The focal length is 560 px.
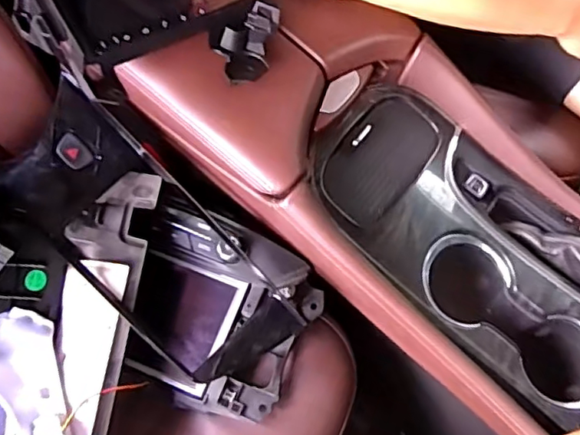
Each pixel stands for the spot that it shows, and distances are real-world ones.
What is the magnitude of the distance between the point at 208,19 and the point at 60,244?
0.826 feet

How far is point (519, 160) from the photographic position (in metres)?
0.590

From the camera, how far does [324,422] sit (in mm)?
546

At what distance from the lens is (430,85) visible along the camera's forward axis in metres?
0.585

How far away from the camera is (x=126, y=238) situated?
0.523 meters

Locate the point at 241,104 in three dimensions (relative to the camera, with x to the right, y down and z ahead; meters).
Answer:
(-0.043, -0.096, 0.493)

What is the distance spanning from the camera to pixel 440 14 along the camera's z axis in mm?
530

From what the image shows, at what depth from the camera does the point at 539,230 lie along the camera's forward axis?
59.1cm

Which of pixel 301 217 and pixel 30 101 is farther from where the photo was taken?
pixel 30 101

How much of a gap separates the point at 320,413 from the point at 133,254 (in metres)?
0.241

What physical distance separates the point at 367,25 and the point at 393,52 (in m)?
0.036

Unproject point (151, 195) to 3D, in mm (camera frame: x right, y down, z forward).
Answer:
(-133, -21, 538)

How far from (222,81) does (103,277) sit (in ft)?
0.672

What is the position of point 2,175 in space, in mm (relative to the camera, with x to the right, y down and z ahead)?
(-262, -38, 508)

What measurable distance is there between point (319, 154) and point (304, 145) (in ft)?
0.132

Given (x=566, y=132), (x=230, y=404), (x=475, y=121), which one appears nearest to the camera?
(x=230, y=404)

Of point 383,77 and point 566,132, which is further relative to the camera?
point 566,132

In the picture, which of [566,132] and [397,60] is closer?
[397,60]

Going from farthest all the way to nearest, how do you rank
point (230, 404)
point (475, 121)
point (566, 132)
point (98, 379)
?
point (566, 132), point (475, 121), point (230, 404), point (98, 379)

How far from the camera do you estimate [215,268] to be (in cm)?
56.9

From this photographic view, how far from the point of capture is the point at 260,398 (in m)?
0.539

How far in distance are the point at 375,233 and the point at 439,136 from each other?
5.22 inches

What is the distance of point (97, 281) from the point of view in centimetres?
50.2
